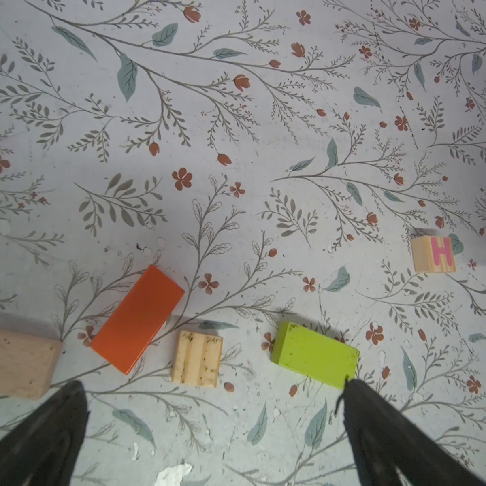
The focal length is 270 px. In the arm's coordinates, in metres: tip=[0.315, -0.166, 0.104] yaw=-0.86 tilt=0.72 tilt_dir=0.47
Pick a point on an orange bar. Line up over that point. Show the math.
Orange bar: pixel (142, 312)
Spot straight below the gripper: (187, 355)
Error right in the image ≈ -0.030 m
Error up in the image ≈ 0.026 m
Image right, in the arm's axes = (cos(yaw), sin(yaw)) = (cos(-0.86), sin(-0.86)) = (0.652, -0.758)
Image up, in the arm's axes = (-sin(yaw), cos(yaw)) = (0.758, 0.652)
Move = error right × image right + error up × image up = -0.030 × (0.652, -0.758) + 0.026 × (0.758, 0.652) = (0.000, 0.040) m
Goal = tip + move = (0.315, -0.166) + (0.000, 0.040) = (0.315, -0.126) m
Length of the move = √(0.000² + 0.040²) = 0.040 m
Lined up to begin with (within 0.02 m)? 0.040 ≥ 0.02, so no
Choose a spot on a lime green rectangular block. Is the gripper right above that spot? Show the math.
Lime green rectangular block: pixel (307, 351)
Spot straight below the gripper: (187, 355)
Error right in the image ≈ 0.085 m
Error up in the image ≈ -0.001 m
Image right, in the arm's axes = (cos(yaw), sin(yaw)) = (cos(-0.86), sin(-0.86)) = (0.652, -0.758)
Image up, in the arm's axes = (-sin(yaw), cos(yaw)) = (0.758, 0.652)
Move = error right × image right + error up × image up = 0.085 × (0.652, -0.758) + (-0.001) × (0.758, 0.652) = (0.055, -0.065) m
Goal = tip + move = (0.315, -0.166) + (0.055, -0.065) = (0.370, -0.231) m
Length of the move = √(0.055² + (-0.065)²) = 0.085 m
Lined up (within 0.02 m)? 0.085 ≥ 0.02, so no
